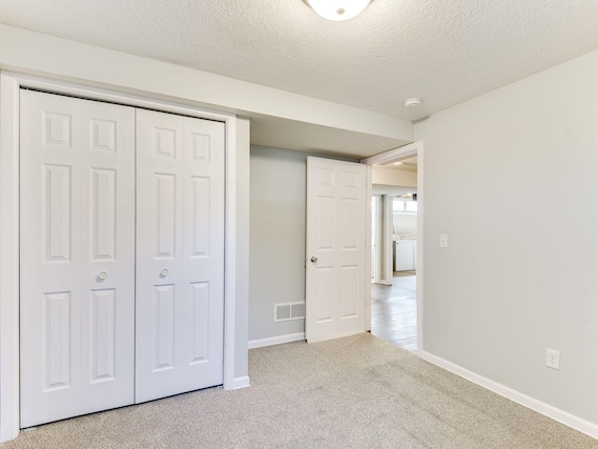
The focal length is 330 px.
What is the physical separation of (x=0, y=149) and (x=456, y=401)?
10.7ft

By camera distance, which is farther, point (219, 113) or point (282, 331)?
point (282, 331)

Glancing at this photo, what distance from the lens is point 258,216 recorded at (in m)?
3.39

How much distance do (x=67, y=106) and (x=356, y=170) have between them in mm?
2768

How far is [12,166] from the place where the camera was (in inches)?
72.9

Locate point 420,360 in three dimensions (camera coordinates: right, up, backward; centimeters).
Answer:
(113, -125, -303)

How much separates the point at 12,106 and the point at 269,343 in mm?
2778

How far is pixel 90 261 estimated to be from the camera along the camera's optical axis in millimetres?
2076

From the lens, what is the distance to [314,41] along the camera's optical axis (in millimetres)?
1872

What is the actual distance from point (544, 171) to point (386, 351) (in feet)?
6.80

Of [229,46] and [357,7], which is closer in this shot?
[357,7]

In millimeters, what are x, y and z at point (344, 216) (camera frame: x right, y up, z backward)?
(517, 96, -3726)

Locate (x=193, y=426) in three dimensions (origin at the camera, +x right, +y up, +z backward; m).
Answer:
(-0.64, -1.23, -1.99)

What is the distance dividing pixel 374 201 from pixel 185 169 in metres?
5.82

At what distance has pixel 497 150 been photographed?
249cm

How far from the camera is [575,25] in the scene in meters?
1.70

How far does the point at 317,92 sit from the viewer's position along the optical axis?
2.56 metres

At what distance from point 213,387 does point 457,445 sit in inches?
65.0

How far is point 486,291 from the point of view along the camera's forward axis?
8.38ft

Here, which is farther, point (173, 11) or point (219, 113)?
point (219, 113)

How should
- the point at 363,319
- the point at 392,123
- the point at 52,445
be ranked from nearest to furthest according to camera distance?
the point at 52,445 < the point at 392,123 < the point at 363,319

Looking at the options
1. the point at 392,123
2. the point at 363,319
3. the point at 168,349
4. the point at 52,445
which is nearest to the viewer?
the point at 52,445

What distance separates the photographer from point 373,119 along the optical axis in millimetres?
2961
